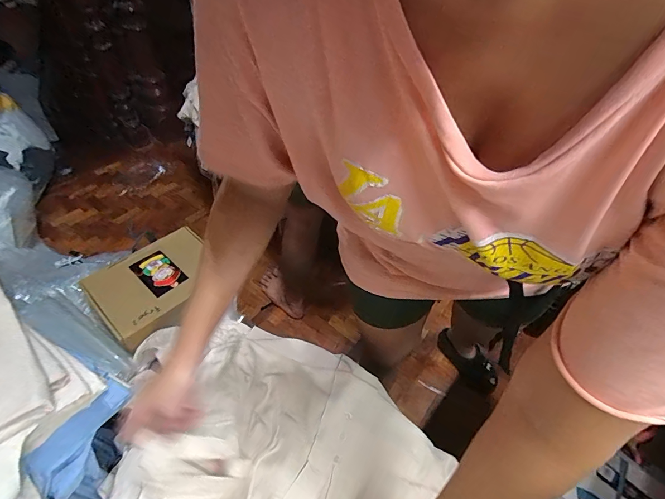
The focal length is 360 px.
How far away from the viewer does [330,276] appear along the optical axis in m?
1.513

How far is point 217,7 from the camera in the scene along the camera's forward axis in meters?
0.207

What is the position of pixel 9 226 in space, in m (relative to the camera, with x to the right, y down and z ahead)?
(-1.217, -0.087, 1.350)

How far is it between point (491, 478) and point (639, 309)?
19.0 cm

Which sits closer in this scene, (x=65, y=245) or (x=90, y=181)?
(x=65, y=245)

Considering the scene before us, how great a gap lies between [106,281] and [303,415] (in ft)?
1.837

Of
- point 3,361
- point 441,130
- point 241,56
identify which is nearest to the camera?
point 441,130

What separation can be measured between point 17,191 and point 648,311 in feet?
6.078

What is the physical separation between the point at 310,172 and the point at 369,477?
51.2cm

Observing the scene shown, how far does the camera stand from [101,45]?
1.805 meters

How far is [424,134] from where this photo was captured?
202 millimetres

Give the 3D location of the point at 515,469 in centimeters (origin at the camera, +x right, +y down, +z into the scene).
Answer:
(13.9, 16.7, 27.2)

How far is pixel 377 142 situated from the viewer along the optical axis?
0.229m

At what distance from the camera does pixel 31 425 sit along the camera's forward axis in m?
0.359

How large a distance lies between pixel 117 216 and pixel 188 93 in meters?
0.730

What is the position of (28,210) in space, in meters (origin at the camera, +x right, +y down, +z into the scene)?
(-1.254, -0.162, 1.476)

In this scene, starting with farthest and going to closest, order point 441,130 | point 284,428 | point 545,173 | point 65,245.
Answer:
point 65,245, point 284,428, point 441,130, point 545,173

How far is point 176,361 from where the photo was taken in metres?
0.416

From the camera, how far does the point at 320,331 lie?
1.382 m

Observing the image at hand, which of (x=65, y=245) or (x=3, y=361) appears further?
(x=65, y=245)

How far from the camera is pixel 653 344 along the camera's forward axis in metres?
0.181

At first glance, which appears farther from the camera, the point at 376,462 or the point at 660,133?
the point at 376,462

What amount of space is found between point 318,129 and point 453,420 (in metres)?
1.289
